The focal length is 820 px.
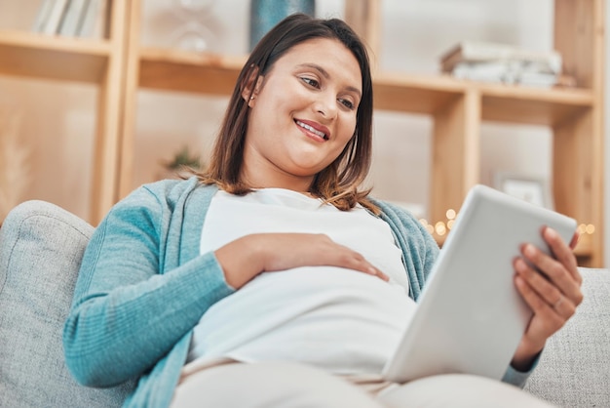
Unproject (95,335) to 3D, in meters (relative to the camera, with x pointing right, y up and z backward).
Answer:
(-0.28, -0.17, -1.09)

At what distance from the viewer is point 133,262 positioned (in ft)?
3.91

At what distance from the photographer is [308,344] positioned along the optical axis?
107 centimetres

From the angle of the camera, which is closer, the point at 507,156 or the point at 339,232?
the point at 339,232

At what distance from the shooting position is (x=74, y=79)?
97.8 inches

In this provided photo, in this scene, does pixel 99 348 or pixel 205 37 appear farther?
pixel 205 37

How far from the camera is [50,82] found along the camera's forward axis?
2.52 m

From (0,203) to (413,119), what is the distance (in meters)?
1.36

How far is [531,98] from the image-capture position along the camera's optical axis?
254 cm

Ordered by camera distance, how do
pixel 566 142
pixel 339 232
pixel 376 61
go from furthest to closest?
1. pixel 566 142
2. pixel 376 61
3. pixel 339 232

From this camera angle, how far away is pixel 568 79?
2633 millimetres

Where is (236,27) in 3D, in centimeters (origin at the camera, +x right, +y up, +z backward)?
(-22, 57, -265)

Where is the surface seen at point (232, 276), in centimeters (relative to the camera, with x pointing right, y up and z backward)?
(-10, -10, -112)

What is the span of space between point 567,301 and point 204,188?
0.62 meters

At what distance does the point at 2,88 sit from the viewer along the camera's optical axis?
8.12 ft

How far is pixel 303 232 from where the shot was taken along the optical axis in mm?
1253

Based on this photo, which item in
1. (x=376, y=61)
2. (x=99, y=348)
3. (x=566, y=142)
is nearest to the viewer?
(x=99, y=348)

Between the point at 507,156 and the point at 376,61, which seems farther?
the point at 507,156

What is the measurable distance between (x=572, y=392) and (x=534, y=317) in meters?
0.43

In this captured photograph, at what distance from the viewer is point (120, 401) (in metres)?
1.26

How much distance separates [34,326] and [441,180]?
1681 mm

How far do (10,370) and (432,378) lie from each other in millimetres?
614

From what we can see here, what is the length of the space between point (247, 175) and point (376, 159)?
1281 millimetres
